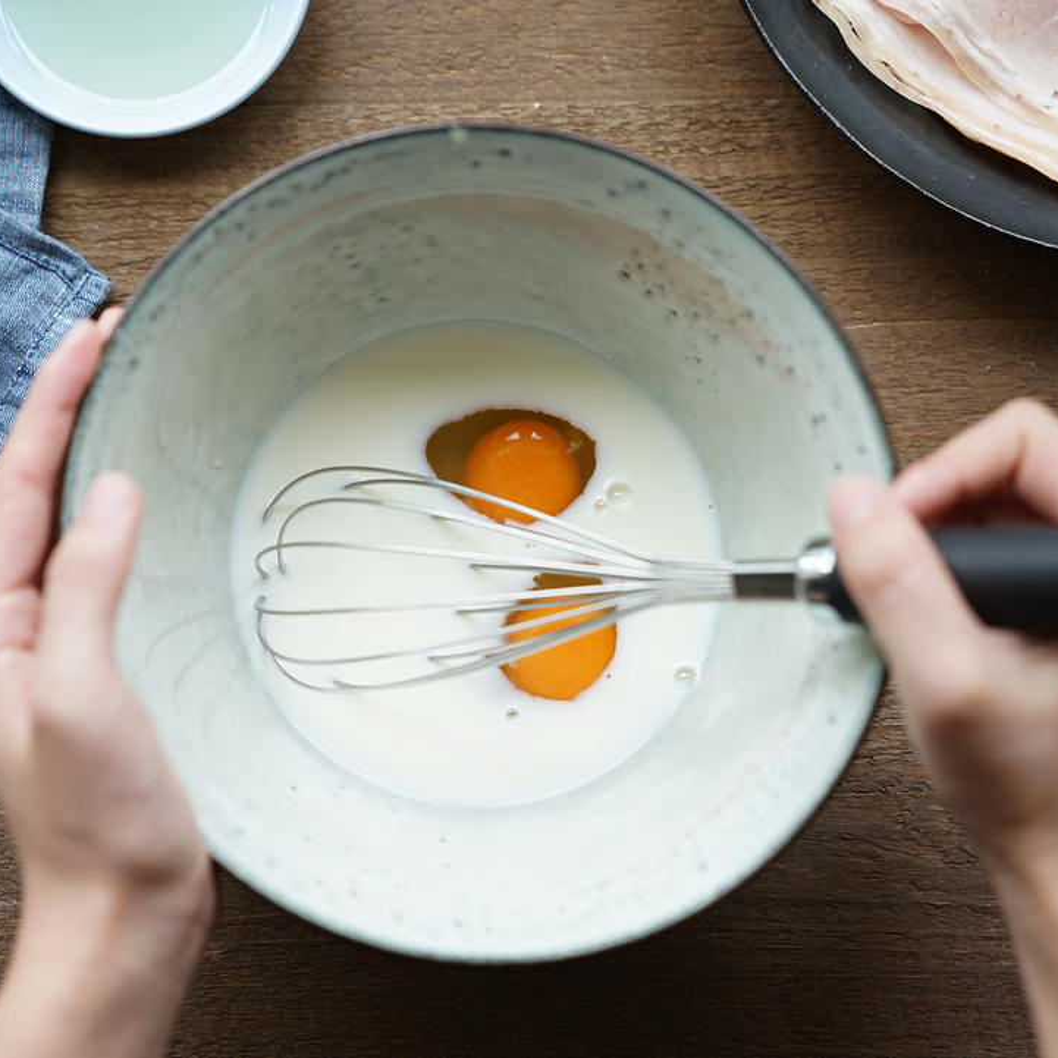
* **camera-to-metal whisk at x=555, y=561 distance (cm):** 48.3
